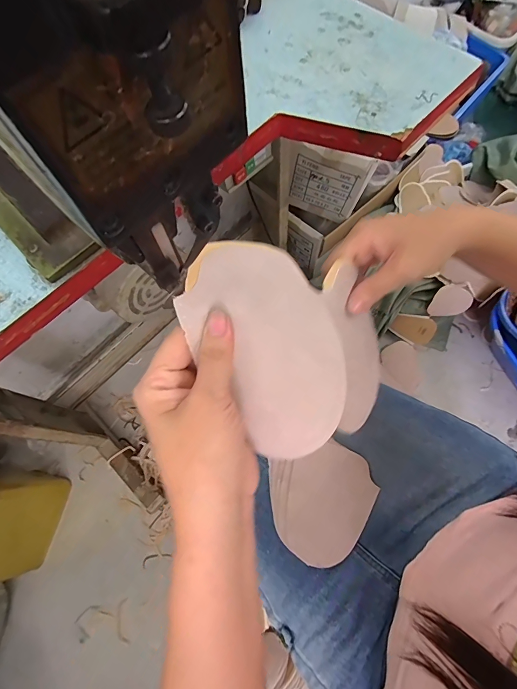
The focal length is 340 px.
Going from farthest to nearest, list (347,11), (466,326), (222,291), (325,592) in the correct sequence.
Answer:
(466,326)
(347,11)
(325,592)
(222,291)

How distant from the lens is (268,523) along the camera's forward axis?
42.0 cm

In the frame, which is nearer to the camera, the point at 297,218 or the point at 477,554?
the point at 477,554

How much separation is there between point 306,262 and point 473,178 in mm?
608

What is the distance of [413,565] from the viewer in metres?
0.330

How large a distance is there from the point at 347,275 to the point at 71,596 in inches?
46.21

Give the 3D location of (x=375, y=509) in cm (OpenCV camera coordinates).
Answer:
(14.0, 19.8, 41.2)

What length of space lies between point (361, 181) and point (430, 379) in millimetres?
613

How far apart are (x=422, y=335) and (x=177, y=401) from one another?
3.285 ft

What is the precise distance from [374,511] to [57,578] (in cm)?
99.5

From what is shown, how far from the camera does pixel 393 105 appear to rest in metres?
0.435

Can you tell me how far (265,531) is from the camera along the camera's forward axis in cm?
42.0

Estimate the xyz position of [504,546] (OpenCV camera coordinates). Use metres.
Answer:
(0.212, 0.174, 0.296)

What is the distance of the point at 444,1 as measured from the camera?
132.2cm

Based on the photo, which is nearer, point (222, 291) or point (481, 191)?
point (222, 291)

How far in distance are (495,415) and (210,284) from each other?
3.600ft

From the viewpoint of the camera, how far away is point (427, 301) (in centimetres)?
95.5

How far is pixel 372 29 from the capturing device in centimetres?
48.1

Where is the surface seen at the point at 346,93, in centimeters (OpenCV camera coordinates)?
(11.5, -32.6, 44.7)

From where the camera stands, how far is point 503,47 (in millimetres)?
1223

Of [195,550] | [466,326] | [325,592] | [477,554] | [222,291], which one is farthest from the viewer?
[466,326]

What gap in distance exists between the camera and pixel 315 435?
0.217 m

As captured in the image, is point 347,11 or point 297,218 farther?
point 297,218
